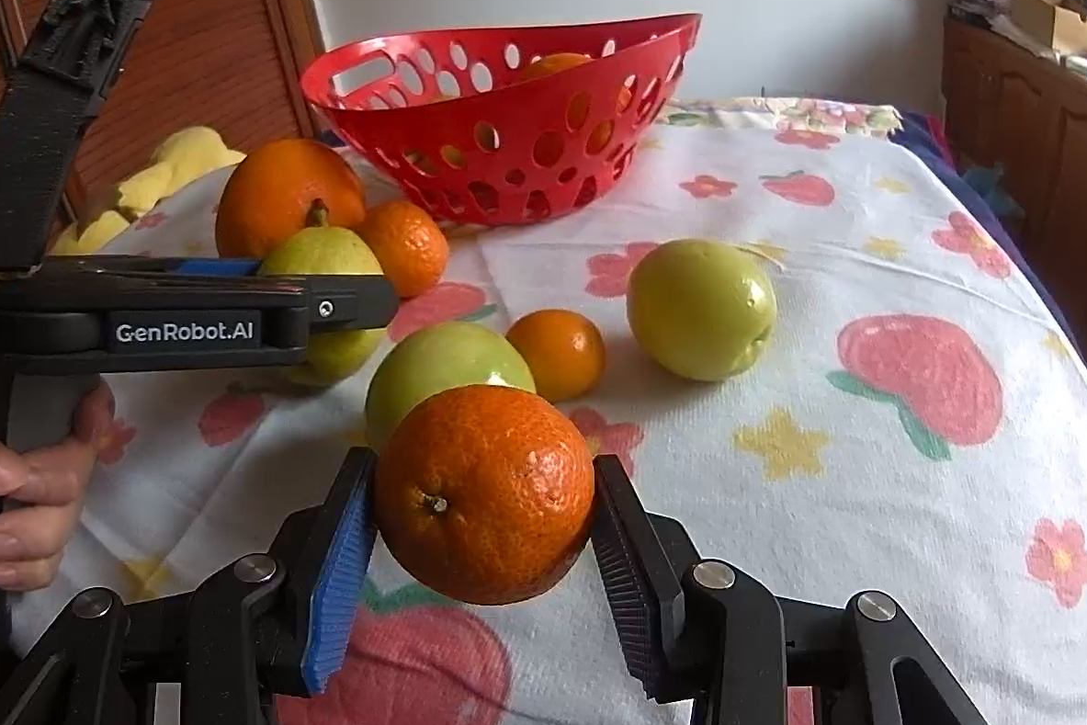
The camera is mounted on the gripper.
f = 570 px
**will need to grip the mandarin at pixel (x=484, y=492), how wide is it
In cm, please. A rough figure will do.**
4 cm

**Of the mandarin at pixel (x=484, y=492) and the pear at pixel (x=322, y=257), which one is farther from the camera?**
the pear

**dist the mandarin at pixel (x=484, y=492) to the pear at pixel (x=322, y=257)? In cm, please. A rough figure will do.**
14 cm

